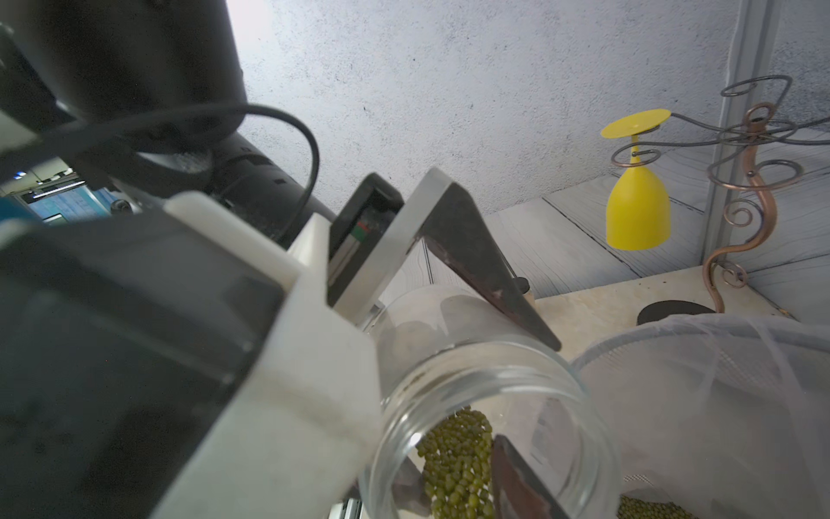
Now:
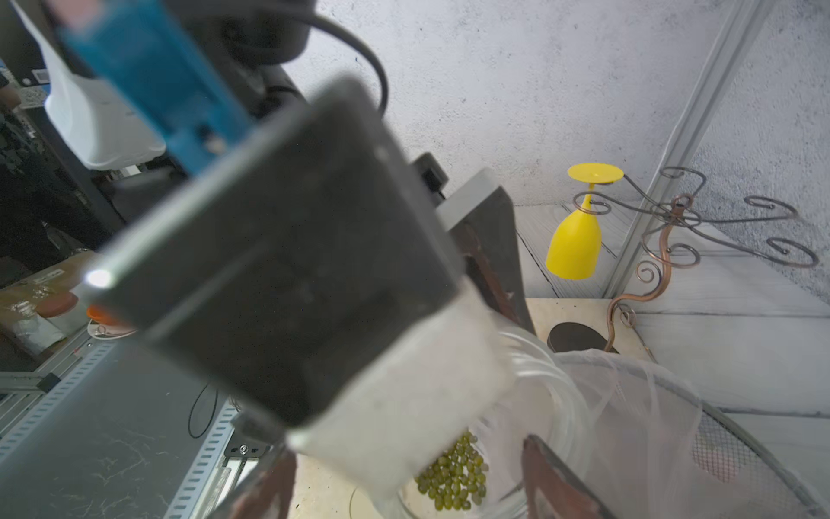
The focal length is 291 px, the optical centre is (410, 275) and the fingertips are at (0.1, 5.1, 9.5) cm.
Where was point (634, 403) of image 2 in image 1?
[757, 374]
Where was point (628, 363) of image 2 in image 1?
[727, 321]
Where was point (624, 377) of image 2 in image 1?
[728, 342]
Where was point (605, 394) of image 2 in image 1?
[707, 369]
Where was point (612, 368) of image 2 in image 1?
[705, 334]
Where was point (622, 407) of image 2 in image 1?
[740, 382]
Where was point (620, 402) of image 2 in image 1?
[734, 375]
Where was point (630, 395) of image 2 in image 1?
[746, 363]
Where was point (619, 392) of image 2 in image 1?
[728, 363]
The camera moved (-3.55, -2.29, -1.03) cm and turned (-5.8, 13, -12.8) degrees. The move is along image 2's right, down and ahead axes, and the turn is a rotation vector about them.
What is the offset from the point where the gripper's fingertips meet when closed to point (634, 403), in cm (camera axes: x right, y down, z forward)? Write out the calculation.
Same point in image 1: (757, 374)
Lens distortion: small
With the camera's turn undone = (757, 374) rotated by (5.8, -13, 12.8) degrees = (603, 379)
Shift in x = 603 - 634 = -31 px
Pixels from centre = 603 - 410 = 193 px
Depth = (focal length * move right - pixels from centre * move ahead) / shift = (291 * (-3.55) - 193 * (-1.03)) / (-31) = (-1033.05 - (-198.79)) / (-31) = -834.26 / (-31) = 26.9 cm
Right of the camera ≈ 20.8 cm
Down from the camera ≈ 10.9 cm
From the fingertips = (right, down, depth) - fingertips = (20.8, 10.9, 26.9) - (0.1, 5.1, 9.5) = (20.7, 5.8, 17.4) cm
Between the fingers? no
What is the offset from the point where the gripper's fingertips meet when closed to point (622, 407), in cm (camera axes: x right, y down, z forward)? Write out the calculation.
Same point in image 1: (740, 382)
Lens distortion: small
With the camera's turn undone = (740, 382) rotated by (5.8, -13, 12.8) degrees = (590, 383)
Shift in x = 590 - 622 = -32 px
Pixels from centre = 590 - 410 = 180 px
Depth = (focal length * move right - pixels from centre * move ahead) / shift = (291 * (-3.55) - 180 * (-1.03)) / (-32) = (-1033.05 - (-185.4)) / (-32) = -847.65 / (-32) = 26.5 cm
Right of the camera ≈ 19.4 cm
Down from the camera ≈ 11.1 cm
From the fingertips = (right, down, depth) - fingertips = (19.4, 11.1, 26.5) - (0.1, 5.1, 9.5) = (19.3, 6.0, 17.0) cm
Between the fingers? no
